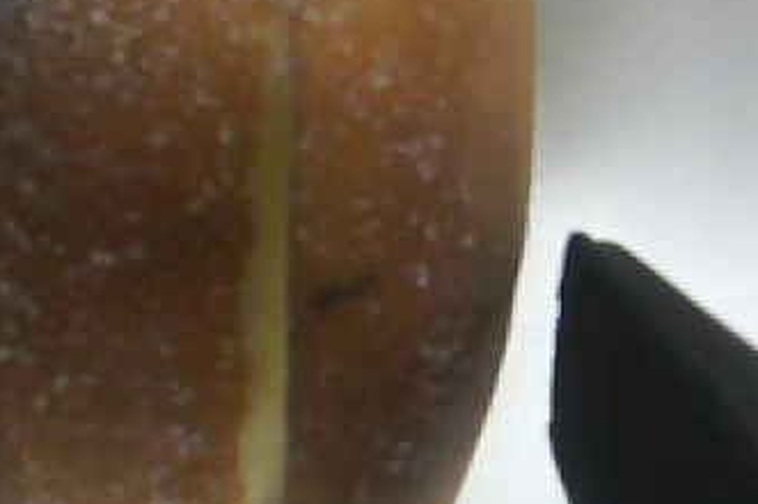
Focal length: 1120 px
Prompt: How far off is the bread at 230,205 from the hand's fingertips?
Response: 2.7cm

